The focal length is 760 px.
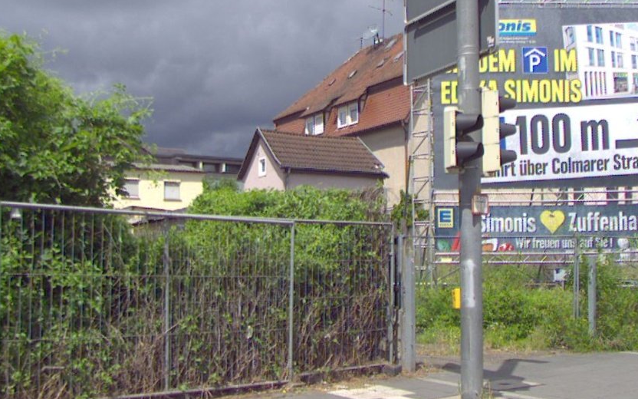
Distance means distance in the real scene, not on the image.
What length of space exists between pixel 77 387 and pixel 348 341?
3.82m

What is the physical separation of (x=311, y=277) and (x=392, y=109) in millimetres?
29421

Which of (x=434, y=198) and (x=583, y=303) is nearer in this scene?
(x=583, y=303)

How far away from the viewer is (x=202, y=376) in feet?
26.8

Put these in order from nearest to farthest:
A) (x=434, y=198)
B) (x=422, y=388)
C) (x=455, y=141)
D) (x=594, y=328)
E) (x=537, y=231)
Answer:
(x=455, y=141) → (x=422, y=388) → (x=594, y=328) → (x=537, y=231) → (x=434, y=198)

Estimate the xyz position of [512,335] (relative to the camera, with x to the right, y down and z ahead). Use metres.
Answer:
(3.59, 2.44, 14.23)

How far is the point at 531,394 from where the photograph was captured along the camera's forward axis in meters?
8.53

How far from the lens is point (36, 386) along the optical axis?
705cm

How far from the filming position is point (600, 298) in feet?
45.1

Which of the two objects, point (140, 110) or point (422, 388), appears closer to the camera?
point (140, 110)

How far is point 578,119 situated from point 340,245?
9.89m

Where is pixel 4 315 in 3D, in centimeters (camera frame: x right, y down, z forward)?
(-301, 107, 708)

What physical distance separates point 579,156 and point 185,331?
12.4 m

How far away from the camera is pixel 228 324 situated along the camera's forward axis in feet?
27.3

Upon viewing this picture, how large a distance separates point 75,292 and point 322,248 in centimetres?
349

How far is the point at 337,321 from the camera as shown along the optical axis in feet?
31.3

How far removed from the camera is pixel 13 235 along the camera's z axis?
7.41 meters

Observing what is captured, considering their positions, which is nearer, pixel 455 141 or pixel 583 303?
pixel 455 141

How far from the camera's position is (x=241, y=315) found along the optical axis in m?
8.49

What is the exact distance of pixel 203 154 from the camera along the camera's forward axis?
68625 mm

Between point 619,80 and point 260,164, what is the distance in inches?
613

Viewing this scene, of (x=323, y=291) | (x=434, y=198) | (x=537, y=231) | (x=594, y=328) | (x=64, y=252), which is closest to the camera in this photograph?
(x=64, y=252)

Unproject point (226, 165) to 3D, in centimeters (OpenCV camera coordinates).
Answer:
(-867, -304, 7096)
